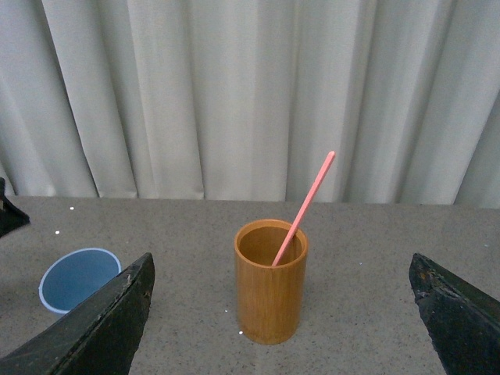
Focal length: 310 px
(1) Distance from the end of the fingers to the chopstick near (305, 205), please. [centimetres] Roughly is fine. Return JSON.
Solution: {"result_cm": 25}
